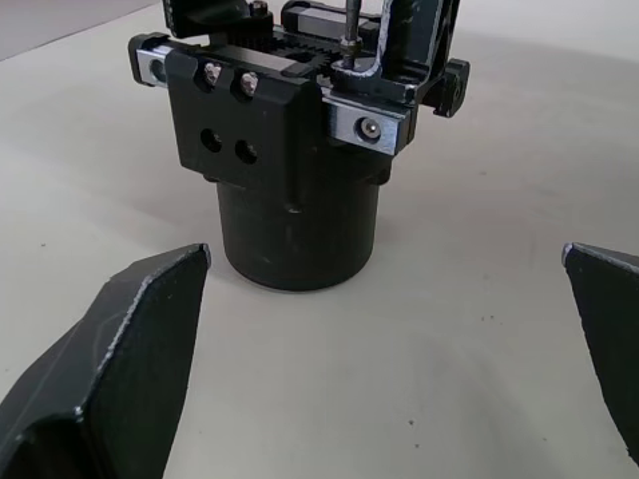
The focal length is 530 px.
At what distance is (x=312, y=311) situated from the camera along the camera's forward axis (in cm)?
14.8

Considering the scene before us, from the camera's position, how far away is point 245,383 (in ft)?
0.42

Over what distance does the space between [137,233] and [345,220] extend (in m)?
0.07

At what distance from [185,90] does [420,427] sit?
0.299ft

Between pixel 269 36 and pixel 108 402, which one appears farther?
pixel 269 36

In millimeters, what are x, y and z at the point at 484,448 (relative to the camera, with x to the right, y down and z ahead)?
(37, 46, 115)

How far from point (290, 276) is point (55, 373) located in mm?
87

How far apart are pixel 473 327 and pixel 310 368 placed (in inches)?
1.82

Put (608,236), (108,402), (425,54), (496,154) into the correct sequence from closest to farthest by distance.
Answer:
(108,402), (425,54), (608,236), (496,154)

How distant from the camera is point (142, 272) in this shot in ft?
0.27

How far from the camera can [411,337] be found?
0.459 ft

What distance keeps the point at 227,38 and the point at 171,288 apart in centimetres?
7.8

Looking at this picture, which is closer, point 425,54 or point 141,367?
point 141,367

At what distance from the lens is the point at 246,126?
4.33 inches

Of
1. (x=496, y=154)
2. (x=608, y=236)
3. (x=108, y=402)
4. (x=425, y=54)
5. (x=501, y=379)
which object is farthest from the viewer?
(x=496, y=154)

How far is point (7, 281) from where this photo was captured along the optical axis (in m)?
0.15

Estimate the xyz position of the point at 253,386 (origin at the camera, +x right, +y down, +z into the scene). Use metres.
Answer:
(-0.016, 0.035, 0.128)

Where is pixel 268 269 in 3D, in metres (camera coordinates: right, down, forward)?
(-0.014, 0.008, 0.147)

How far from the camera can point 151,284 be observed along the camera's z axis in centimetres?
7.7

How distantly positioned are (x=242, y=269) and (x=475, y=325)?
0.07 metres

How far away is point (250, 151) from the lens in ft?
0.39

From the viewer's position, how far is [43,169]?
0.641 feet

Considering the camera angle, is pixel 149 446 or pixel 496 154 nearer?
pixel 149 446
